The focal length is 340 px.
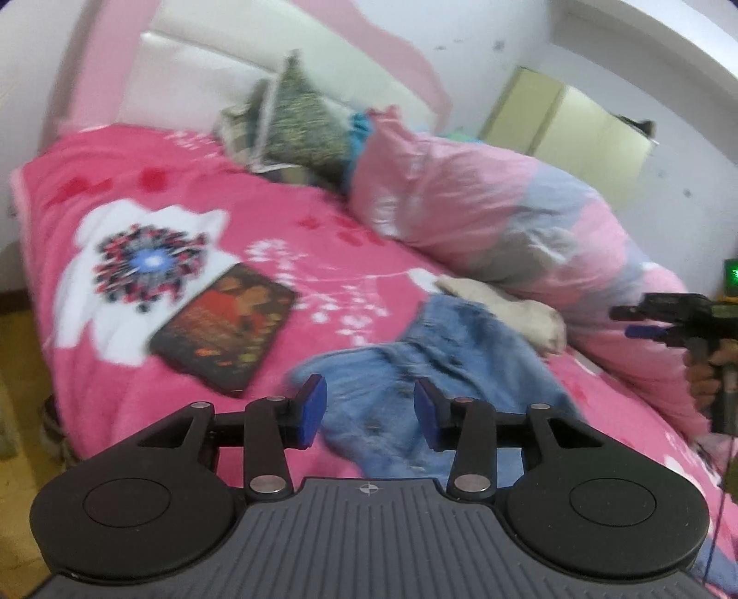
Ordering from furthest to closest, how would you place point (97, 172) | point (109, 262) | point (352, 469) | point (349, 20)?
point (349, 20) > point (97, 172) > point (109, 262) > point (352, 469)

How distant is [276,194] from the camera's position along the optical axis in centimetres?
54.6

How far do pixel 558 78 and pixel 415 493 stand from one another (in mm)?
2927

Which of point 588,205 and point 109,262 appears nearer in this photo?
point 109,262

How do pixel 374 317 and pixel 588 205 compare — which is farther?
pixel 588 205

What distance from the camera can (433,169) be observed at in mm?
589

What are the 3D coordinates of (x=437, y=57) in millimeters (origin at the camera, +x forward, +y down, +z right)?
(1172, -1044, 282)

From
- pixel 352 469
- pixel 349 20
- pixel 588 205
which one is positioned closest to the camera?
pixel 352 469

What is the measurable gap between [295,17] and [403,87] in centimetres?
55.6

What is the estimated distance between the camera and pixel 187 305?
0.759 ft

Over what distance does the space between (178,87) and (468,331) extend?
2.251ft

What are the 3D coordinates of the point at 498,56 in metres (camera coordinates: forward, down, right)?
(1.520, -1.434, 0.741)

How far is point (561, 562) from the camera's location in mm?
36

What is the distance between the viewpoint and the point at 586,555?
36 mm

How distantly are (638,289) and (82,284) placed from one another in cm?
85.1

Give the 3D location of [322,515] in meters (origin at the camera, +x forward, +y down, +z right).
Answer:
(0.052, 0.037, -0.008)

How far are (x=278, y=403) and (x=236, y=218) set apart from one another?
0.357 m

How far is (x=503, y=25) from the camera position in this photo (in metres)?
1.347

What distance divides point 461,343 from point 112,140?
23.49 inches

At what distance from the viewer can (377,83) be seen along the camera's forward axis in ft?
3.117

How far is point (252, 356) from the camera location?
226mm

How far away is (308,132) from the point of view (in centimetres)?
61.0

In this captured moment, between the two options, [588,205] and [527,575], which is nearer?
[527,575]
